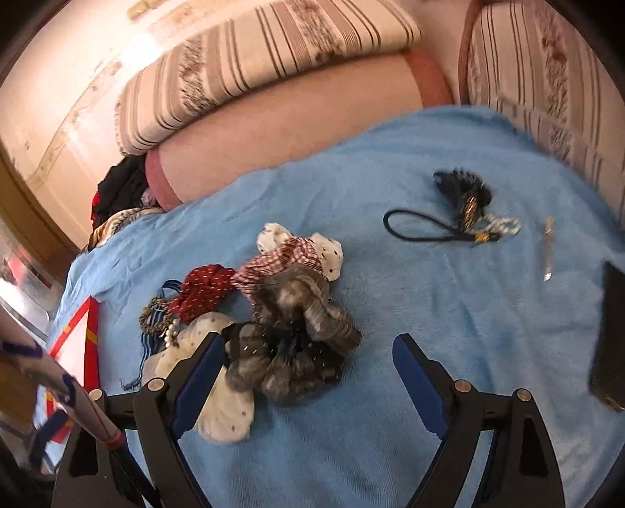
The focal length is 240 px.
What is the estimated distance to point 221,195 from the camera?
0.463 m

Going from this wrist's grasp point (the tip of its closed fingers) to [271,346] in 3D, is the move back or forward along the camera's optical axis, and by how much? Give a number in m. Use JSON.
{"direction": "forward", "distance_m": 0.042}

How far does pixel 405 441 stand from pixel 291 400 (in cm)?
9.1

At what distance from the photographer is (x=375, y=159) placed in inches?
13.62

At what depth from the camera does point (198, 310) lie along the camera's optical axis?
22.5cm

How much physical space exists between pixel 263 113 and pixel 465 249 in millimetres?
452

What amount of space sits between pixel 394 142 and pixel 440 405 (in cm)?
41.5

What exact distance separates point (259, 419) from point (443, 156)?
402 mm

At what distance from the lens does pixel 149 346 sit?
0.255m

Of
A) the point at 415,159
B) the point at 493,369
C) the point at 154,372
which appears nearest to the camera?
the point at 493,369

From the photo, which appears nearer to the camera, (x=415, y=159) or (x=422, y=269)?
(x=422, y=269)

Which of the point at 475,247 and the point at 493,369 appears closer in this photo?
the point at 493,369

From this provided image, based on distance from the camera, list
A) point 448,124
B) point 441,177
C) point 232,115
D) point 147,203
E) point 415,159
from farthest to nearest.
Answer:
point 147,203, point 232,115, point 448,124, point 415,159, point 441,177

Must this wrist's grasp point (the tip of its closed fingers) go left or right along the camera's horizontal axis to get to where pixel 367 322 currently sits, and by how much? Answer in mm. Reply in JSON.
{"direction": "right", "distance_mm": 50}

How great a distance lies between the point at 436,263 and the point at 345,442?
0.570ft

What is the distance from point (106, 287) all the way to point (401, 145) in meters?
0.684

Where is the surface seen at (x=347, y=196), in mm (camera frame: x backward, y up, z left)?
(-311, 100, -53)

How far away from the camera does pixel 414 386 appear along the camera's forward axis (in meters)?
0.084

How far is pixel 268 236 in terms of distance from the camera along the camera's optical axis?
0.237m

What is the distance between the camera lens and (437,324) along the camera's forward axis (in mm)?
174

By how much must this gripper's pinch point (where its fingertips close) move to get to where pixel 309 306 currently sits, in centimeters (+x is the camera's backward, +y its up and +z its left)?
(-3.2, 1.2, 0.0)

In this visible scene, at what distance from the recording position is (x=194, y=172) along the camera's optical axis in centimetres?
48.9

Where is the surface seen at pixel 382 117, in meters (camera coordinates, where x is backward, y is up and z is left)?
(-0.416, 0.323, -0.157)

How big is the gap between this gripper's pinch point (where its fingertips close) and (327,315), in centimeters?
3.2

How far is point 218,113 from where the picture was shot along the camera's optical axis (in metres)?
0.416

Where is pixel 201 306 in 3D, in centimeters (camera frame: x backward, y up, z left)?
(-22.5, -3.7, 10.9)

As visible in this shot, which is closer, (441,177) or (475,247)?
(475,247)
